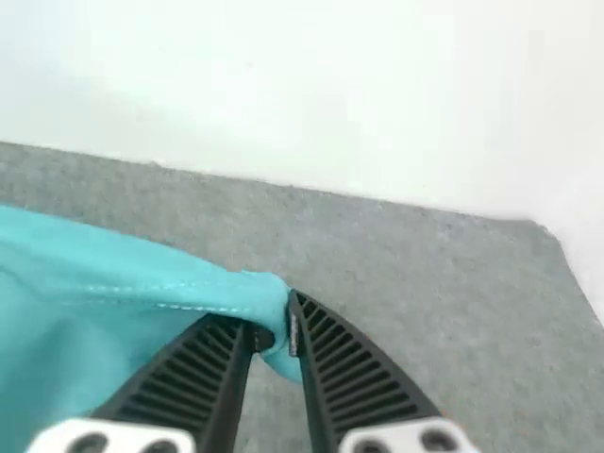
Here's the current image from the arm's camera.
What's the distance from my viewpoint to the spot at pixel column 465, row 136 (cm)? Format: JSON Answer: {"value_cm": 46.7}
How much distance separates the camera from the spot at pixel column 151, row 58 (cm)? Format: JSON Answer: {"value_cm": 37.2}
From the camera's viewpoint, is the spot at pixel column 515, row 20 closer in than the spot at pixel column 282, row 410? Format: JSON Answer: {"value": false}
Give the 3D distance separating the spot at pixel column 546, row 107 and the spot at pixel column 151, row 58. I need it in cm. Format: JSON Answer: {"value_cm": 39.3}
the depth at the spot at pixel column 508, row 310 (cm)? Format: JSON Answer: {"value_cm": 44.2}
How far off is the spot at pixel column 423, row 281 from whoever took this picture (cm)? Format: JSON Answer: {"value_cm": 43.4}
